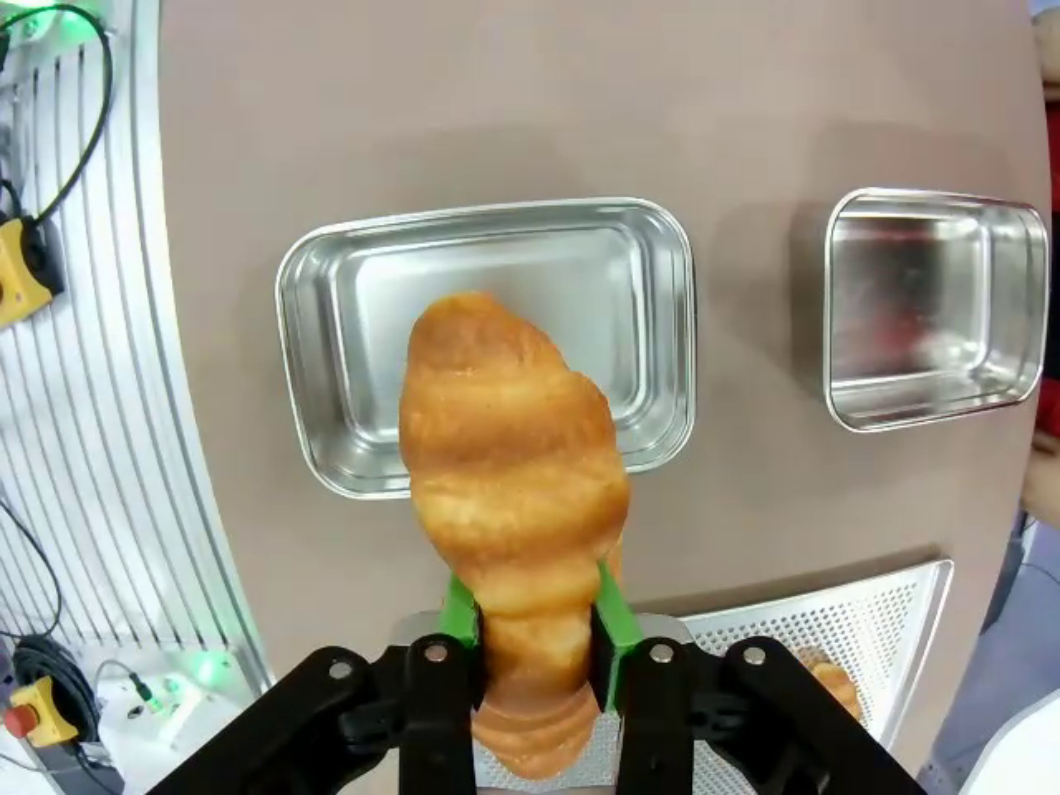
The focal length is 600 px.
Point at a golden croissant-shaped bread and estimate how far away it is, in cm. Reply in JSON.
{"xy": [520, 489], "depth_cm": 11.1}
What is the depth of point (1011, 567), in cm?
99.9
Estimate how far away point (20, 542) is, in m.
0.48
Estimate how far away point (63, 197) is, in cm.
38.4
